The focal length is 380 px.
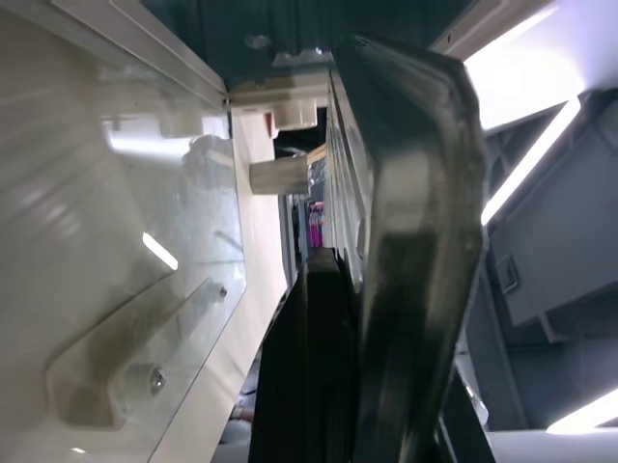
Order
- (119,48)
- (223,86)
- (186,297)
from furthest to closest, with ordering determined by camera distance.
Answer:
1. (223,86)
2. (186,297)
3. (119,48)

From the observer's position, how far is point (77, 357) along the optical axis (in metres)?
0.15

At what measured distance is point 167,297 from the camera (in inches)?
8.53

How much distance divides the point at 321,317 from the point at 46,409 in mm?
133

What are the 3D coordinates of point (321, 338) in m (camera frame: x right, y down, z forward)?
(0.002, 0.017, 0.061)

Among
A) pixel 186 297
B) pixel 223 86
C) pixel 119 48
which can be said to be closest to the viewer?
pixel 119 48

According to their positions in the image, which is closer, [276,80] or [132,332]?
[132,332]

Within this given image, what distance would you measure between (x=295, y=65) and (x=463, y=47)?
5.20 inches

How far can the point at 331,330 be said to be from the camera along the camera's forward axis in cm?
6.2

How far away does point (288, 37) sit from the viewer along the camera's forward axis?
30.3 centimetres

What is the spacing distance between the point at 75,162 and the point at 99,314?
0.07m

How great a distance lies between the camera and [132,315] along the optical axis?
18.4 cm

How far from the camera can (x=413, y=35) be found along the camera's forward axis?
284 mm

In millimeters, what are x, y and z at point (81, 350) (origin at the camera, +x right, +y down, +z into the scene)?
(-92, 48, 153)

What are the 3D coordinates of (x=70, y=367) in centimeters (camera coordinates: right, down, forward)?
(-9.3, 5.3, 14.7)

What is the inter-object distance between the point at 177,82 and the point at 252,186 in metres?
0.27

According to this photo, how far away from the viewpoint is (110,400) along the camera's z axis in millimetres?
168

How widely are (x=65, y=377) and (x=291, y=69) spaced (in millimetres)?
279

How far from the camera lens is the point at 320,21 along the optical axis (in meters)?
0.30

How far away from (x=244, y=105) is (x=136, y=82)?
0.584 ft

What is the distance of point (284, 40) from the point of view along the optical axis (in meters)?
0.30

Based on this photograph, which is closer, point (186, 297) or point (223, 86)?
point (186, 297)
